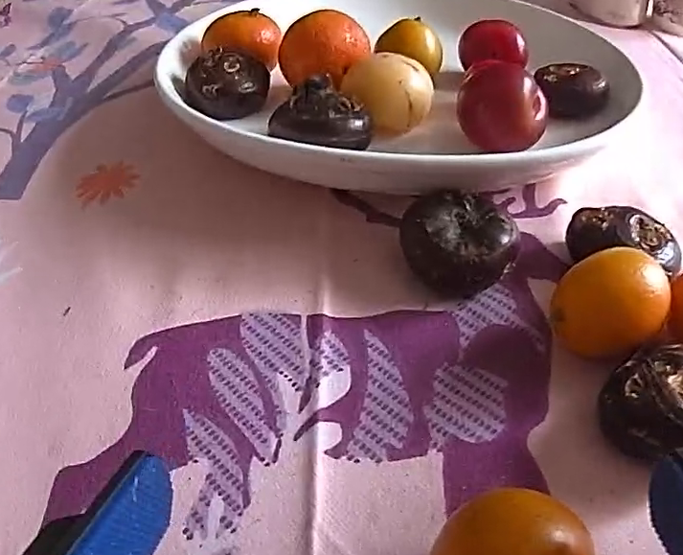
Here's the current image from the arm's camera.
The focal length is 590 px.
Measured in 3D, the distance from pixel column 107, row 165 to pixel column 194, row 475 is eighteen centimetres.
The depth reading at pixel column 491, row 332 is nineteen centimetres.
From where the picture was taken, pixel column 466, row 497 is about fifteen centimetres away.
